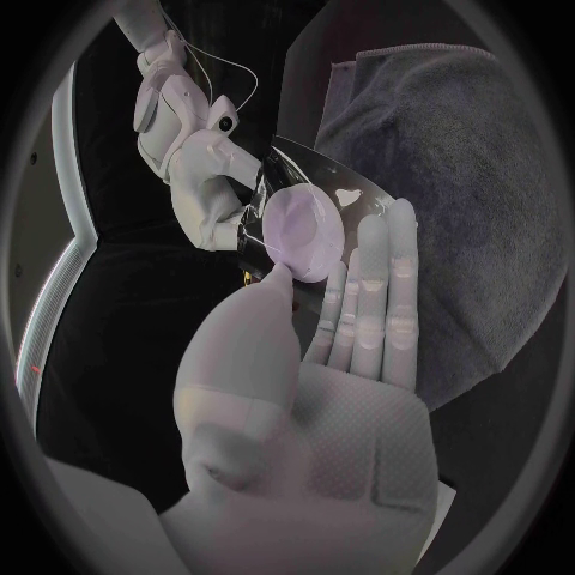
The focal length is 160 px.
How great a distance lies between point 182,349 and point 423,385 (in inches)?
36.80

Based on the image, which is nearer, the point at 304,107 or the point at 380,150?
the point at 380,150

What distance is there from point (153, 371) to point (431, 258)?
1006 millimetres

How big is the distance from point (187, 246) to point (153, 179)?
1.589 feet

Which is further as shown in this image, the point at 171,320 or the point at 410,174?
the point at 171,320

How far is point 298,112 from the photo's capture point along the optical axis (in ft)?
0.971

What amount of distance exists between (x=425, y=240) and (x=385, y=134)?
0.289 feet

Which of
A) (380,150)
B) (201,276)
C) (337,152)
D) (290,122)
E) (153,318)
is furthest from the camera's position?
(201,276)

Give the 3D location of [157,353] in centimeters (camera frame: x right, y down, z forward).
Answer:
(-69.4, 27.5, 66.0)

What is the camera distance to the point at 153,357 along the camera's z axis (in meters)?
0.643

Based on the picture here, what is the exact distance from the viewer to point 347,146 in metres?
0.162

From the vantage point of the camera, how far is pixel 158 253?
37.85 inches

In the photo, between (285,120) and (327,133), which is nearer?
(327,133)

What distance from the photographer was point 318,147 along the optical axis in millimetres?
229

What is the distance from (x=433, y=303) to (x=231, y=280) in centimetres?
102.8

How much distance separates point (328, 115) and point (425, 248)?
0.691ft

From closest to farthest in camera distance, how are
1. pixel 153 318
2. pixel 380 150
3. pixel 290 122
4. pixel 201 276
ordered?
pixel 380 150 → pixel 290 122 → pixel 153 318 → pixel 201 276

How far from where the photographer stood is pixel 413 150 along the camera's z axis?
8.7 centimetres

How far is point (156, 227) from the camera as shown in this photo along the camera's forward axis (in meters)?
1.042

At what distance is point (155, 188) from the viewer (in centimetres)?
85.4

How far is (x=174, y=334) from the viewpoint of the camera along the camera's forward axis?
2.426 feet

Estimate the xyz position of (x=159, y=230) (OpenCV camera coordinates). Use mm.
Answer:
(-1068, -382, 1055)

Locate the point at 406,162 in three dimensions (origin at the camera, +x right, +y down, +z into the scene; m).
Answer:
(0.094, -0.082, 0.096)
